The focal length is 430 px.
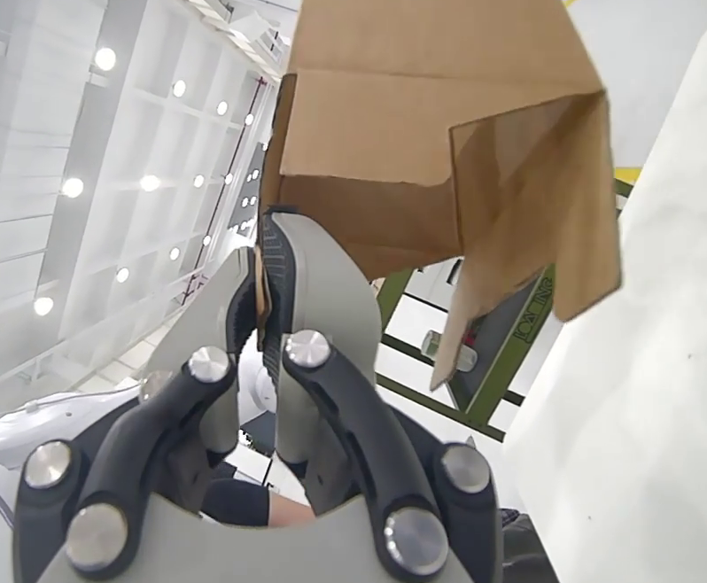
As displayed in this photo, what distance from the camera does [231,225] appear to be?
704.4 cm

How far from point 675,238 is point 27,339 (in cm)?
565.8

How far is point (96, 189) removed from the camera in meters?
4.399

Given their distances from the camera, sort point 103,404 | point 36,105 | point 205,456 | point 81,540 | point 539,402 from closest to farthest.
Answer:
point 81,540, point 205,456, point 103,404, point 539,402, point 36,105

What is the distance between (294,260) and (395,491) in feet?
0.183

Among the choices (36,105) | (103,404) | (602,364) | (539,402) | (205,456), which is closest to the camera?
(205,456)

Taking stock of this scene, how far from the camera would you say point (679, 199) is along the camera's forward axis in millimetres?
470

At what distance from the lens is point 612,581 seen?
398mm

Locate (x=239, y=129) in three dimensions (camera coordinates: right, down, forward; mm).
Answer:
(-1975, -2754, 6854)

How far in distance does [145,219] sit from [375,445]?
625.1 cm

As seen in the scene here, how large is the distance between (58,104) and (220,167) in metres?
3.239

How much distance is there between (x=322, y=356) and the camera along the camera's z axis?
86mm

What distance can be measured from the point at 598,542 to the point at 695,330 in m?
0.208

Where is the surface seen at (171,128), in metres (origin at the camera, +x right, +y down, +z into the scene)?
(-2.509, -2.224, 5.307)

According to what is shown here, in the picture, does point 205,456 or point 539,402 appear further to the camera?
point 539,402

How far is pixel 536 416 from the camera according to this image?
1.972ft

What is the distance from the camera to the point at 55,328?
4670mm

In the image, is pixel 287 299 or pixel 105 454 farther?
pixel 287 299

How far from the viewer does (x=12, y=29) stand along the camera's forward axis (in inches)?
118.50

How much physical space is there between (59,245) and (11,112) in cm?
162.6

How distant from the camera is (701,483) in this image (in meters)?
0.356

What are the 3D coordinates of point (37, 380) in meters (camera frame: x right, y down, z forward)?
(-3.816, 1.126, 4.613)

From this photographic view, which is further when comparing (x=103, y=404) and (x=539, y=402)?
(x=539, y=402)
